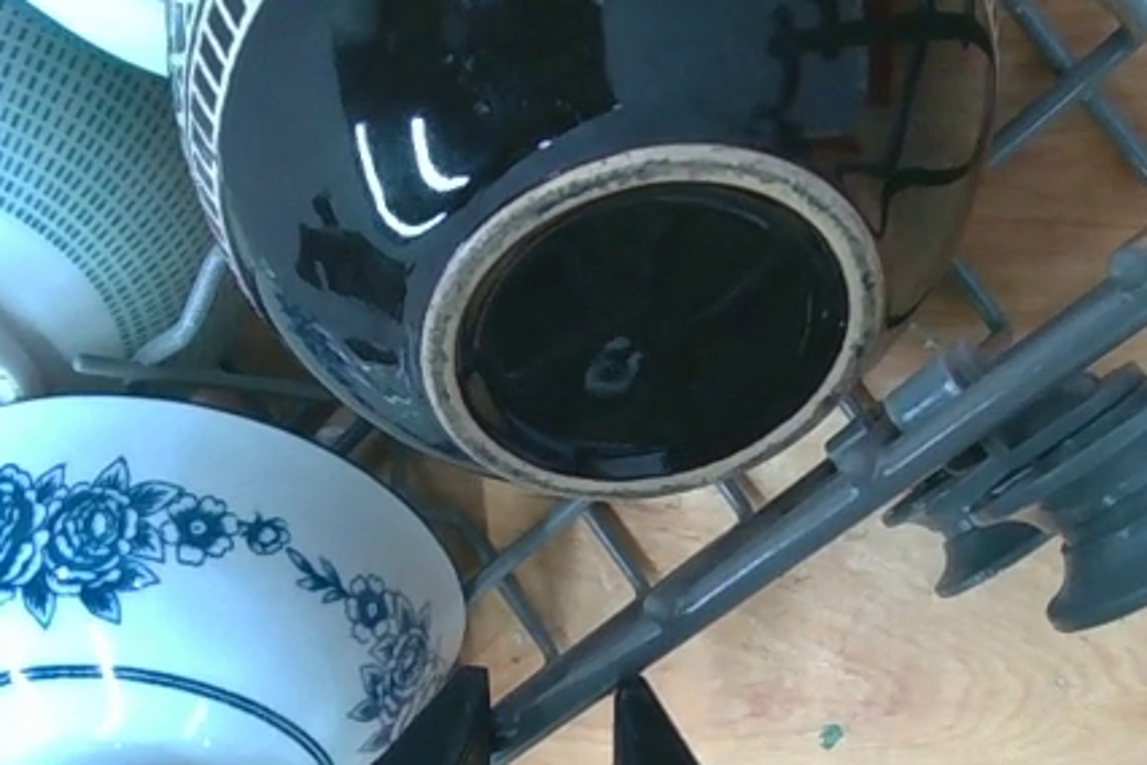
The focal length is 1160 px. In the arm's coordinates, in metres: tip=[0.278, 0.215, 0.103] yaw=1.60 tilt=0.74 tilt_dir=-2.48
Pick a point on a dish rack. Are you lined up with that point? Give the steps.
Dish rack: at (935, 443)
Going straight down, the gripper lands at: (558, 695)
Error right in the picture ≈ 0.043 m
Error up in the picture ≈ 0.036 m
Picture right, in the arm's axes = (cos(yaw), sin(yaw)) = (cos(1.60), sin(1.60)) = (-0.029, 1.000)
Picture up, in the arm's axes = (-sin(yaw), cos(yaw)) = (-1.000, -0.029)
Move = error right × picture right + error up × picture up = 0.043 × (-0.029, 1.000) + 0.036 × (-1.000, -0.029) = (-0.037, 0.042) m
Goal = tip + move = (0.278, 0.215) + (-0.037, 0.042) = (0.241, 0.257) m
Distance to move = √((-0.037)² + 0.042²) = 0.056 m
Lined up (within 0.02 m)? 0.056 ≥ 0.02, so no
